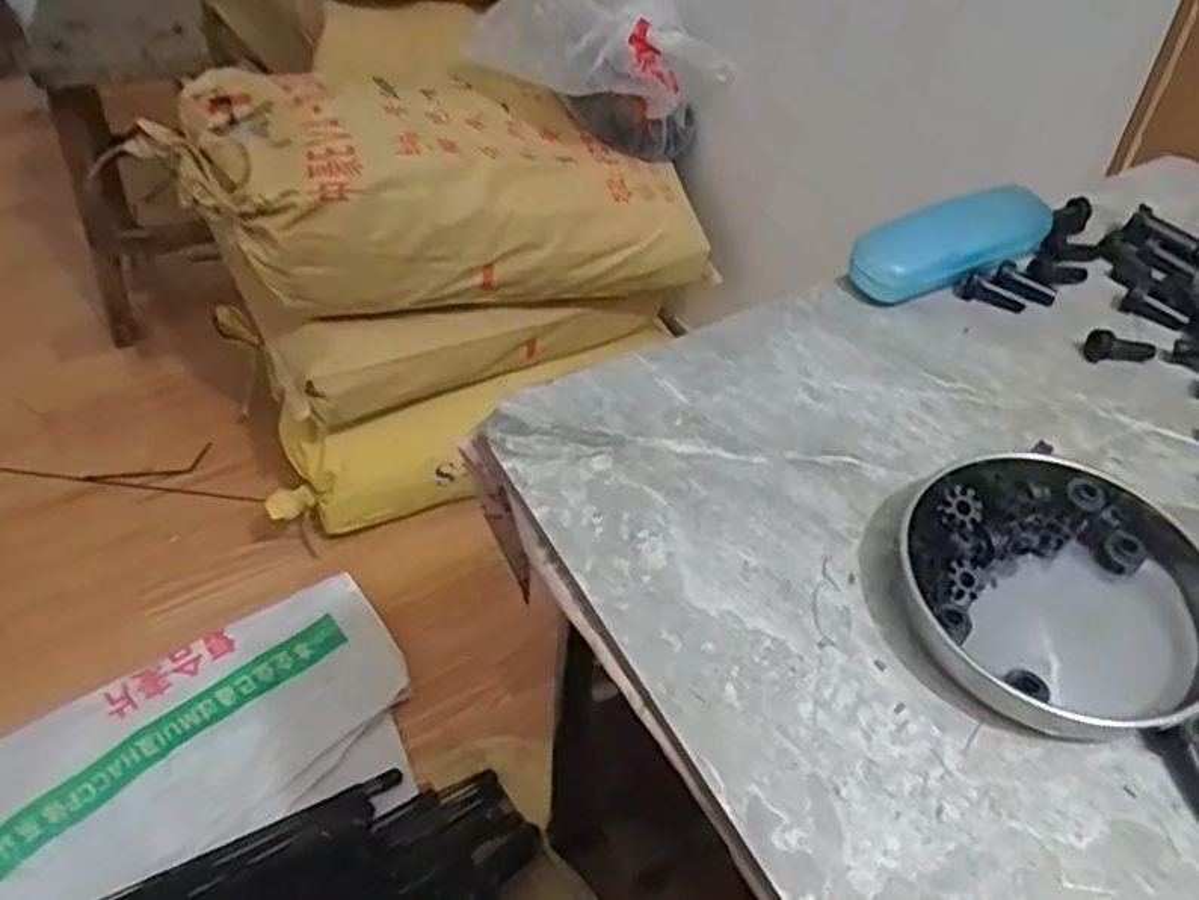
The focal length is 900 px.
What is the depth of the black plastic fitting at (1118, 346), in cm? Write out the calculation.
Edges: (1081, 346), (1155, 346)
Real size ≈ 4.4 cm
Apparent size = 1155 − 1081 = 74 px
Depth = focal length × real size ÷ apparent size = 900 × 4.4 ÷ 74 = 53.5 cm
